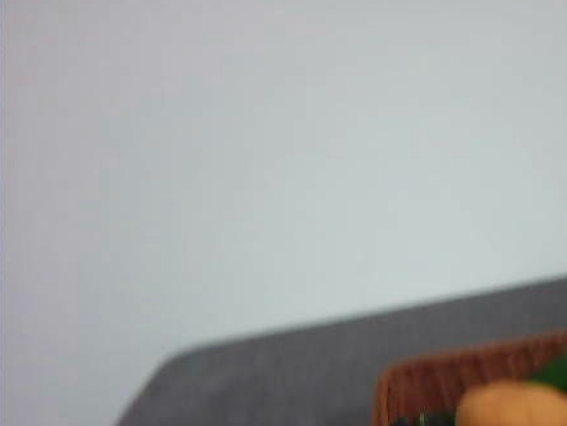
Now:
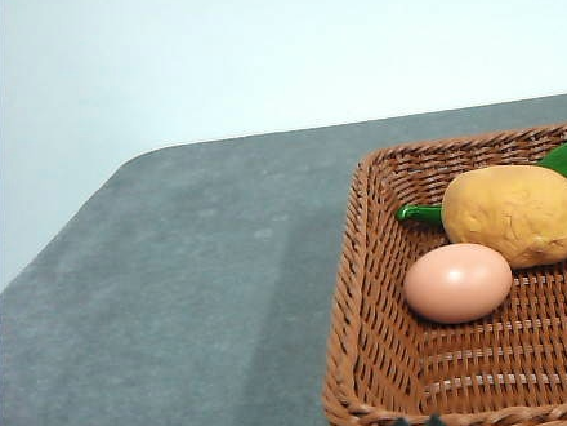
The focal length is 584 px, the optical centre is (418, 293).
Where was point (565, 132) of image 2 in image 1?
[559, 340]
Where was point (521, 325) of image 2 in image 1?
out of view
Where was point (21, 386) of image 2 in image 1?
out of view
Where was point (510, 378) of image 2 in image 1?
out of view
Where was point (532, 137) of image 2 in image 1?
[530, 349]
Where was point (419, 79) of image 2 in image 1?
[426, 273]
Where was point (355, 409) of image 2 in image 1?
out of view
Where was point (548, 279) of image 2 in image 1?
out of view
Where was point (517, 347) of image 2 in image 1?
out of view
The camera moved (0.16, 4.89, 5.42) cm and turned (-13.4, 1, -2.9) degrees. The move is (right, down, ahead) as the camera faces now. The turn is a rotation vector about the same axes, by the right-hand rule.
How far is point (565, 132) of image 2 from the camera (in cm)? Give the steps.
Match in image 1: (559, 340)
Lens distortion: small
Corrected for the turn = (559, 340) rotated by (13.4, -1, 2.9) degrees = (550, 210)
Parallax in y = 210 − 132 = 78 px
Pixels from centre = 210 − 293 = -83 px
Depth = (focal length × move down − pixels from centre × move ahead) ÷ parallax = (584 × 4.89 − (-83) × 5.42) ÷ 78 = (2855.76 − (-449.86)) ÷ 78 = 3305.62 ÷ 78 = 42.4 cm
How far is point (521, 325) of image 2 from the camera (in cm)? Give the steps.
Match in image 1: out of view, so can't triangulate
Depth by eye ≈ 32.2 cm
